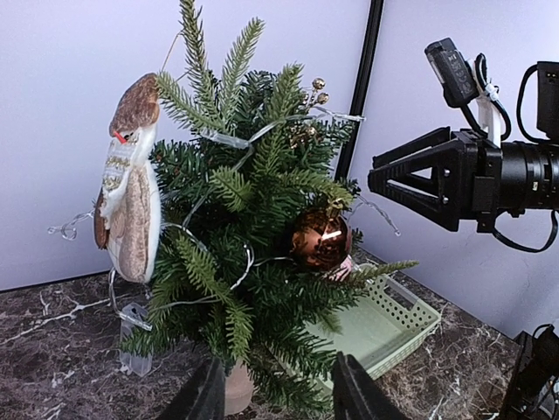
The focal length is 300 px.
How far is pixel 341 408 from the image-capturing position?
0.269 ft

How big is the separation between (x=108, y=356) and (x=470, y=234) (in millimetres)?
847

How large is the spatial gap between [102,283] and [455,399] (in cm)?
69.7

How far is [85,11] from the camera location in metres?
0.363

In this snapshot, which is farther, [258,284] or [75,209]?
[75,209]

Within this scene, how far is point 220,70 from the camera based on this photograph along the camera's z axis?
58.2 cm

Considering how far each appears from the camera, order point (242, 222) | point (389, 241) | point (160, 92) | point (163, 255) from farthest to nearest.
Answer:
point (389, 241) → point (242, 222) → point (163, 255) → point (160, 92)

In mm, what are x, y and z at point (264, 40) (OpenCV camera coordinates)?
(-17, -390, 612)

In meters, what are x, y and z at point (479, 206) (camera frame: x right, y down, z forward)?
(0.152, -0.004, 0.183)

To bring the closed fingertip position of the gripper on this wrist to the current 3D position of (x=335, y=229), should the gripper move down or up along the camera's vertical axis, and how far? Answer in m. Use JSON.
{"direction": "up", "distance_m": 0.041}

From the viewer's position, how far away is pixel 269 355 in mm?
241

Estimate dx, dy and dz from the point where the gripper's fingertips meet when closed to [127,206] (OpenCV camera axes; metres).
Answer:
(-0.075, -0.057, 0.046)

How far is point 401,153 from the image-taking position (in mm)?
253

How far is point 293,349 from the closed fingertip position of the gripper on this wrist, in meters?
0.144

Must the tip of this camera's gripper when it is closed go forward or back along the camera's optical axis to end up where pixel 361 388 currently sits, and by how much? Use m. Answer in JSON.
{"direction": "back", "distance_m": 0.024}

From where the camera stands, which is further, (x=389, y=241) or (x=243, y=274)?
(x=389, y=241)

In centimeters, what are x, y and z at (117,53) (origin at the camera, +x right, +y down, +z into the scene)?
(-27.6, -28.1, 43.6)

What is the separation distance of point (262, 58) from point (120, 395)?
70.5 centimetres

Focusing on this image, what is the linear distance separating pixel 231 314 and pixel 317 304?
0.198 ft

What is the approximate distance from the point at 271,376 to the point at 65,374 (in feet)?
1.073

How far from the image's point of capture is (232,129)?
216mm

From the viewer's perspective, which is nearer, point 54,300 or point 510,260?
point 54,300

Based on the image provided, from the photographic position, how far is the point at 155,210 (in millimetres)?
142

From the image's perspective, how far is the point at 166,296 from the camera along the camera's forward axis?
223 mm

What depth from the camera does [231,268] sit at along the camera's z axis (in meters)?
0.207

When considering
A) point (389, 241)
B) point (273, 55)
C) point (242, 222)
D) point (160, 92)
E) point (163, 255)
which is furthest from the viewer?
point (389, 241)

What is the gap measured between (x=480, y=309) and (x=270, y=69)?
0.835 meters
